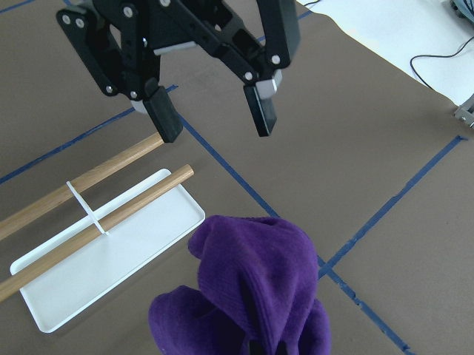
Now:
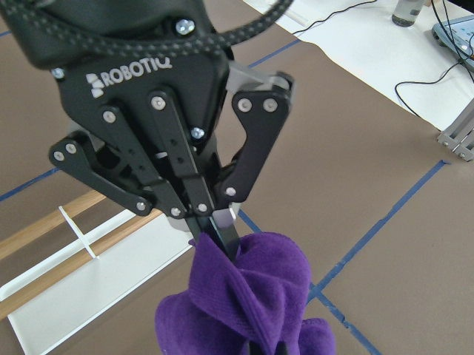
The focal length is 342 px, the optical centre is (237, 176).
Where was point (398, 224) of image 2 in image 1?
[412, 201]
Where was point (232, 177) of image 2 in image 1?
moved
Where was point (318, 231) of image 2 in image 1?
[329, 208]
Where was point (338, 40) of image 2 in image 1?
[351, 11]
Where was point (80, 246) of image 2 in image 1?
[89, 222]
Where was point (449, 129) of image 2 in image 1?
[467, 103]
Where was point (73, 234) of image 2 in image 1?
[83, 210]
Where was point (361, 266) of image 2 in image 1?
[372, 243]
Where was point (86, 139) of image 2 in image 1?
moved
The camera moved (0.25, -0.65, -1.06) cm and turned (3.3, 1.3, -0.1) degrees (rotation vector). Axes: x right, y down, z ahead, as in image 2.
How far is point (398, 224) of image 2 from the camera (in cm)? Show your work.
Match in image 1: (412, 201)
Lens distortion: small
With the camera's turn undone = (412, 201) rotated by (-3.3, -1.3, 0.1) degrees = (403, 221)
Parallax in x = 403 - 398 = 5 px, too small to triangulate
Depth by eye: about 53.1 cm
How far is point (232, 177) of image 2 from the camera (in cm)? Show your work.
Match in image 1: it moved, so can't triangulate
Depth by eye: about 16.4 cm
